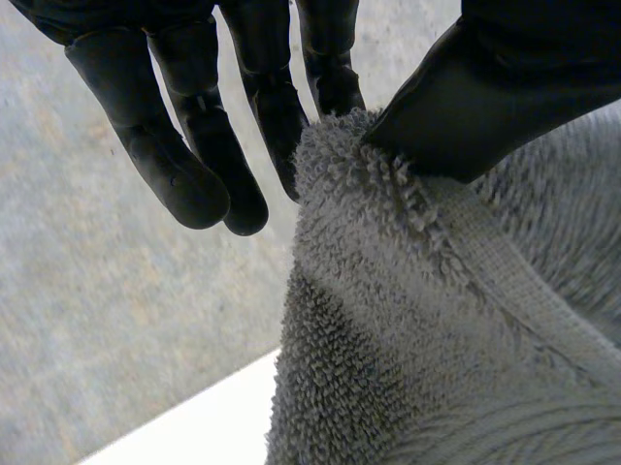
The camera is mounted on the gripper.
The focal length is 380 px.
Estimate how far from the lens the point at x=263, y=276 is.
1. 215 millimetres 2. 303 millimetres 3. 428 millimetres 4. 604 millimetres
4
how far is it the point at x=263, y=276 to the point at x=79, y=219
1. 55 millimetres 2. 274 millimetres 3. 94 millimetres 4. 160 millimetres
2
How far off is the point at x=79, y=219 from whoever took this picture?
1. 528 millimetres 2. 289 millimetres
1
